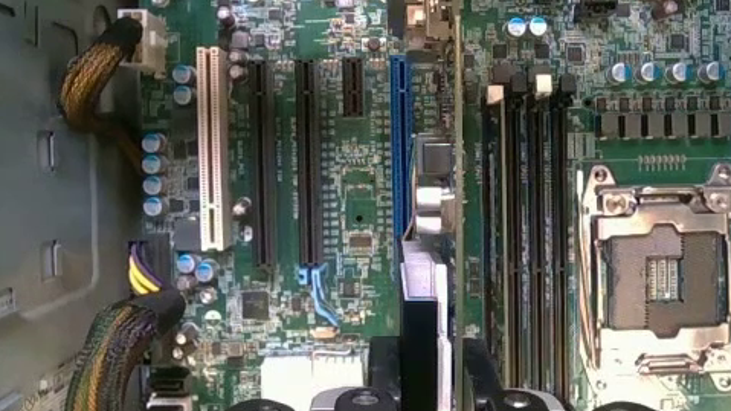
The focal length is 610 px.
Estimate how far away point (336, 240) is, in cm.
26.6
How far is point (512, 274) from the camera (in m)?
0.265
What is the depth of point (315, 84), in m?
0.261
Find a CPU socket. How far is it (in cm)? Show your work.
Location: (664, 248)
Opposite edges: (664, 186), (666, 374)
Apparent size = √((666 − 664)² + (374 − 186)²) = 188 px
Real size ≈ 8.3 cm
Distance = focal length × real size / apparent size = 610 × 8.3 / 188 = 26.9 cm
